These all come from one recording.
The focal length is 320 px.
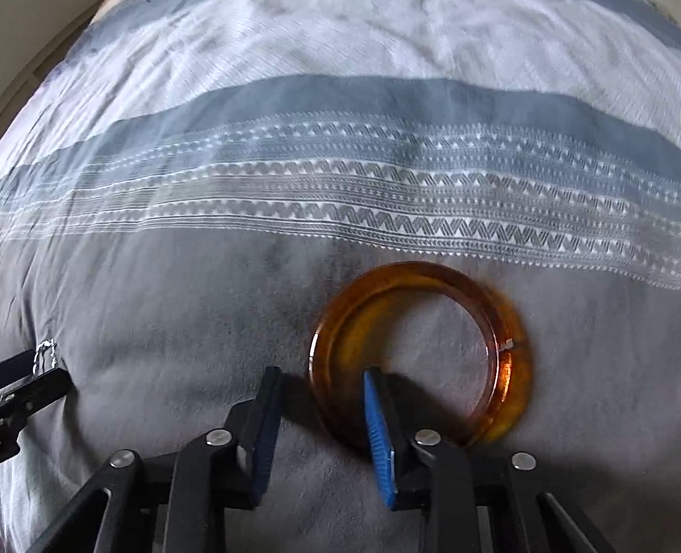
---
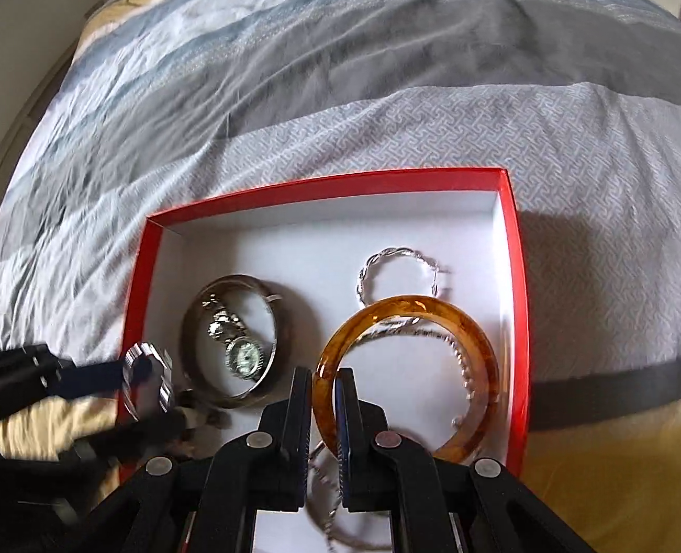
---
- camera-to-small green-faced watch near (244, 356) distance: 17 cm.
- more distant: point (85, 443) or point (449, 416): Point (449, 416).
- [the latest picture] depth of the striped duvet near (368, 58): 21 cm.
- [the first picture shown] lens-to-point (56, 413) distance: 12 cm.
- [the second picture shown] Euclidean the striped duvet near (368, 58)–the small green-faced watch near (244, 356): 23 cm.
